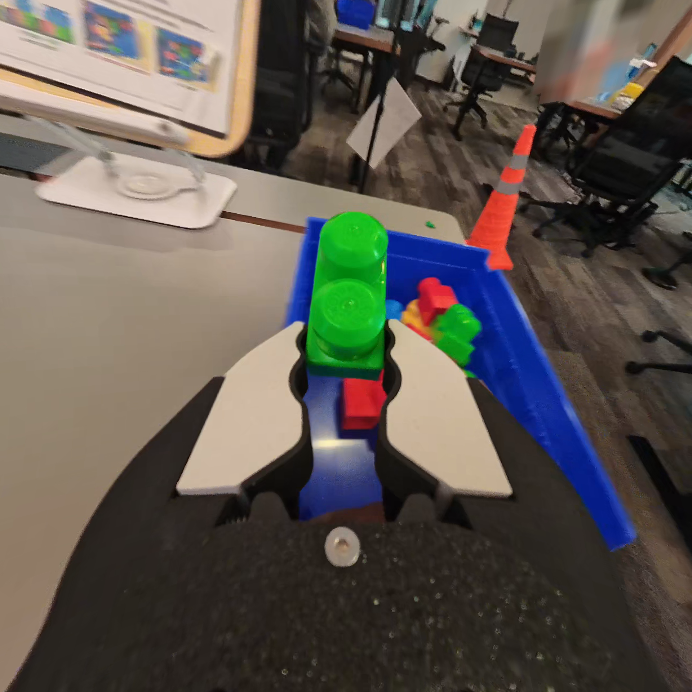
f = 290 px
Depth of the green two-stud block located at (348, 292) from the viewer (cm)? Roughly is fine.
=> Around 10 cm.
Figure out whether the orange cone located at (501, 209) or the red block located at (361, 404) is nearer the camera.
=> Closer: the red block
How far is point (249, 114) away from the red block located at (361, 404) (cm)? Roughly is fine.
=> It's about 33 cm.
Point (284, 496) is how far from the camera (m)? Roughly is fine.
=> It's roughly 0.07 m from the lens.
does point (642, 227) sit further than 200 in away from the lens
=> No
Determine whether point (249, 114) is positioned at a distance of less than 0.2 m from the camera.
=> No
